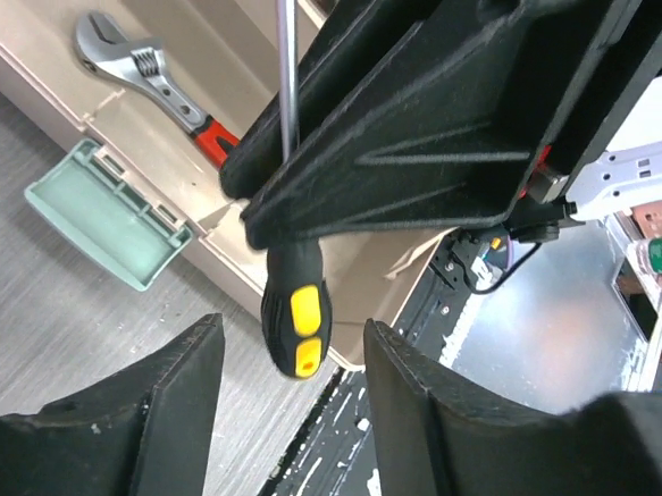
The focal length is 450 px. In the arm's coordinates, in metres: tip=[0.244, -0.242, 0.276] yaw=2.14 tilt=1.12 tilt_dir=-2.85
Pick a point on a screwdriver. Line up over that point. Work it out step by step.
Screwdriver: pixel (296, 303)
Where the gripper would land: (289, 325)
Gap right in the picture ≈ -0.001 m
Gap up in the picture ≈ 0.006 m
Picture right, in the arm's axes = (cos(yaw), sin(yaw)) = (cos(2.14), sin(2.14)) = (-0.539, 0.842)
Picture up, in the arm's axes = (-sin(yaw), cos(yaw)) = (-0.842, -0.539)
Move = gap right * picture right + gap up * picture up = -0.001 * (-0.539, 0.842) + 0.006 * (-0.842, -0.539) = (-0.005, -0.004) m
Goal = tip + move = (0.244, -0.242) + (-0.005, -0.004) = (0.239, -0.246) m
Distance to move = sqrt((-0.005)^2 + (-0.004)^2) = 0.006 m
Lined up before moving (within 0.02 m)? 0.006 < 0.02, so yes
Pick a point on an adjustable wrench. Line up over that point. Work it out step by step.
Adjustable wrench: pixel (133, 62)
Where the gripper would land: (289, 325)
Gap right in the picture ≈ -0.027 m
Gap up in the picture ≈ 0.227 m
Picture right, in the arm's axes = (cos(yaw), sin(yaw)) = (cos(2.14), sin(2.14)) = (-0.539, 0.842)
Picture up, in the arm's axes = (-sin(yaw), cos(yaw)) = (-0.842, -0.539)
Move = gap right * picture right + gap up * picture up = -0.027 * (-0.539, 0.842) + 0.227 * (-0.842, -0.539) = (-0.177, -0.145) m
Goal = tip + move = (0.244, -0.242) + (-0.177, -0.145) = (0.067, -0.387) m
Distance to move = sqrt((-0.177)^2 + (-0.145)^2) = 0.229 m
Lined up before moving (within 0.02 m)? 0.229 >= 0.02, so no
